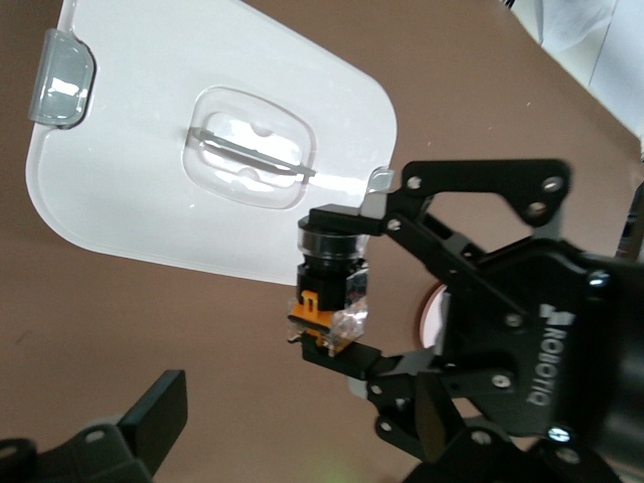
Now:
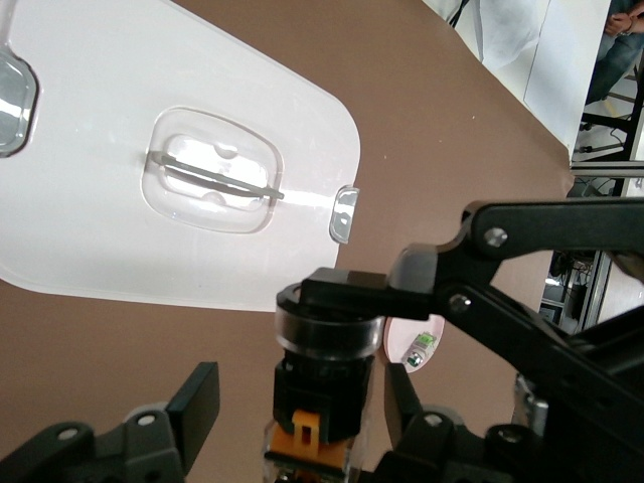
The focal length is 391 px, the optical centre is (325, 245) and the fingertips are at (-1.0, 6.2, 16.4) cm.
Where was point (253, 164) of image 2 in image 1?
[287, 142]
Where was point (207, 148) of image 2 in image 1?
[244, 126]
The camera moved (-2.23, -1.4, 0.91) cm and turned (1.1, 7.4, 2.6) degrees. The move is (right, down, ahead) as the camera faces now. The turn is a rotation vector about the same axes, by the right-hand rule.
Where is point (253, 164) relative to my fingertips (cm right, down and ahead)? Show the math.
Same point in image 1: (287, 142)
Lens distortion: small
Without the rotation = (287, 142) rotated by (-1.1, -7.4, -2.6) degrees = (231, 151)
Disparity in x = 231 − 253 = -22 px
Pixels from centre = 231 − 325 = -94 px
Depth = (focal length × move right − pixels from centre × move ahead) / disparity = (391 × (-2.23) − (-94) × 0.91) / (-22) = (-871.93 − (-85.54)) / (-22) = -786.39 / (-22) = 35.7 cm
Right of the camera = (x − centre x) × depth / focal length = (253 − 325) × 35.7 / 391 = -6.6 cm
Down from the camera = (y − centre y) × depth / focal length = (164 − 245) × 35.7 / 391 = -7.4 cm
Offset = (right, down, depth) − fingertips = (-6.6, -7.4, 35.7) − (-1.0, 6.2, 16.4) = (-5.6, -13.6, 19.3) cm
Would closing now pinch that exact spot? no
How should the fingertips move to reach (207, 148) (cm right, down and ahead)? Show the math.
Same point in image 1: (244, 126)
Lens distortion: small
Without the rotation = (244, 126) rotated by (-1.1, -7.4, -2.6) degrees = (185, 135)
Disparity in x = 185 − 207 = -22 px
Pixels from centre = 185 − 325 = -140 px
Depth = (focal length × move right − pixels from centre × move ahead) / disparity = (391 × (-2.23) − (-140) × 0.91) / (-22) = (-871.93 − (-127.4)) / (-22) = -744.53 / (-22) = 33.8 cm
Right of the camera = (x − centre x) × depth / focal length = (207 − 325) × 33.8 / 391 = -10.2 cm
Down from the camera = (y − centre y) × depth / focal length = (148 − 245) × 33.8 / 391 = -8.4 cm
Offset = (right, down, depth) − fingertips = (-10.2, -8.4, 33.8) − (-1.0, 6.2, 16.4) = (-9.2, -14.6, 17.4) cm
Would closing now pinch that exact spot? no
